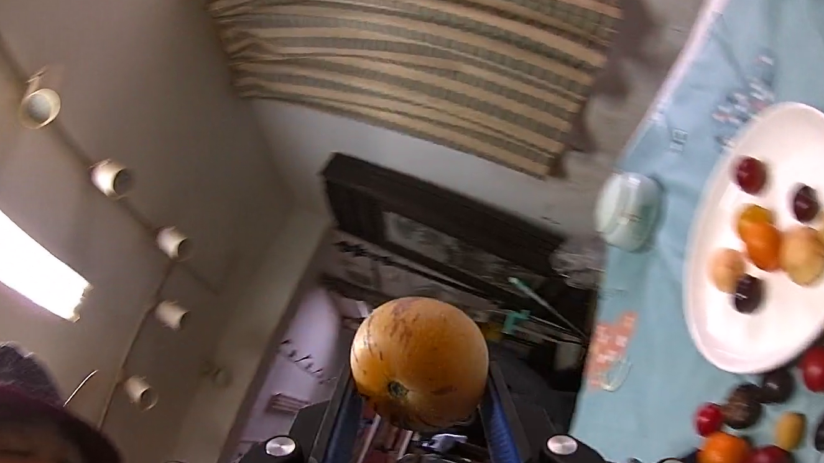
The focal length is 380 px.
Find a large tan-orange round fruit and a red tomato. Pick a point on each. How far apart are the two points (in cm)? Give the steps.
Large tan-orange round fruit: pixel (419, 355), depth ≈ 9.9 cm
Red tomato: pixel (709, 419), depth ≈ 25.3 cm
Offset across the image ≈ 27.8 cm
Depth offset = 25.3 - 9.9 = 15.4 cm
Straight-line distance = √(offset across the image² + depth offset²) = √(27.8² + 15.4²) = 31.8 cm
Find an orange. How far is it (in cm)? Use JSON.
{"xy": [723, 453], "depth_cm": 20.3}
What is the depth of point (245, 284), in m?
2.379
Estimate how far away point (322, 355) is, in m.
4.250
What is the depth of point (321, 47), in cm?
123.8
